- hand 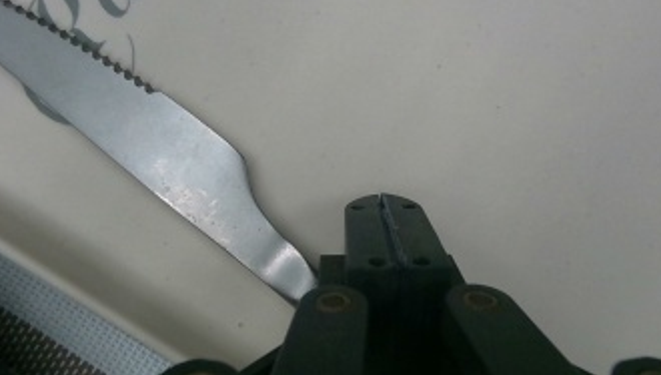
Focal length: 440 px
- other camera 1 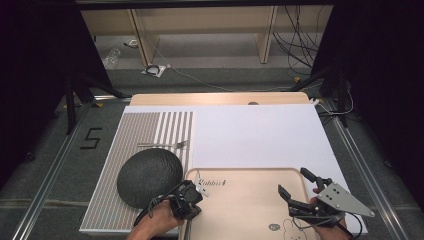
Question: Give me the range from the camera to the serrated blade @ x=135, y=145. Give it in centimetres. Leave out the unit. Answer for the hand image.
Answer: 11.0

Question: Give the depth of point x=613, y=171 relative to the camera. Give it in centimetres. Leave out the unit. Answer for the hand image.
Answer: 11.5

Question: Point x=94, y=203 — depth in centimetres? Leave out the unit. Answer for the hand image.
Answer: 11.0

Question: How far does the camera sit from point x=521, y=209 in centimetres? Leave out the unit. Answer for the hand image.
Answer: 11.3

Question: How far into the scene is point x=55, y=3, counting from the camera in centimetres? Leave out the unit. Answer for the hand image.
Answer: 11.2

